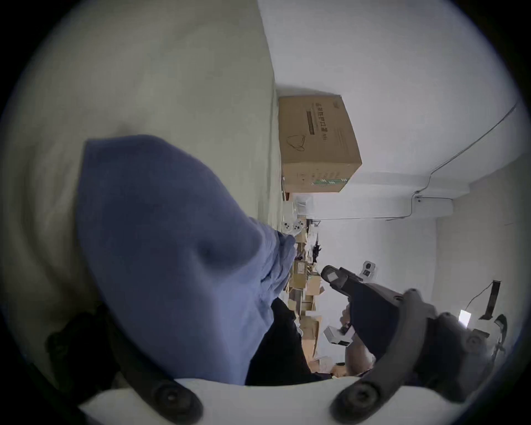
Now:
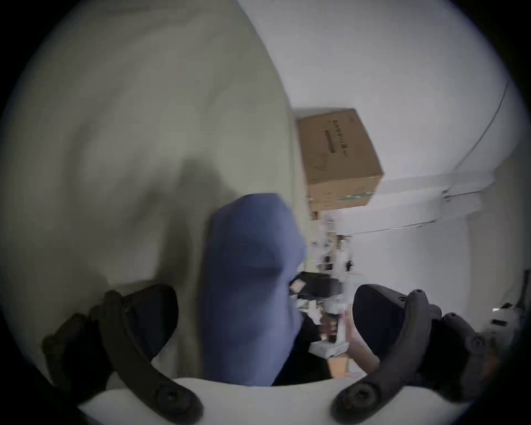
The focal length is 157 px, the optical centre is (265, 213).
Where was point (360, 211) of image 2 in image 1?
[332, 197]
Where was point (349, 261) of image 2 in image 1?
[317, 246]
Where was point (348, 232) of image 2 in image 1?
[317, 217]
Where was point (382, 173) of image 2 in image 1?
[359, 162]
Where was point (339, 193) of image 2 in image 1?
[314, 177]
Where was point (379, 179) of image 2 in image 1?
[355, 168]
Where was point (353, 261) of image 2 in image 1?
[320, 245]
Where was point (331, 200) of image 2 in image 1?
[305, 183]
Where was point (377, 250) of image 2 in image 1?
[344, 237]
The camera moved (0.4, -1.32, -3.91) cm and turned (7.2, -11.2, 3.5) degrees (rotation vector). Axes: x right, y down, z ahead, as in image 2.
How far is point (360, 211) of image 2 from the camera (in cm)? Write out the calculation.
Match in image 1: (332, 197)
Lens distortion: too large to triangulate
Depth by eye ≈ 272.1 cm
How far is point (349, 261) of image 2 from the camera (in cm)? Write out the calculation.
Match in image 1: (317, 246)
Lens distortion: too large to triangulate
Depth by eye ≈ 275.5 cm
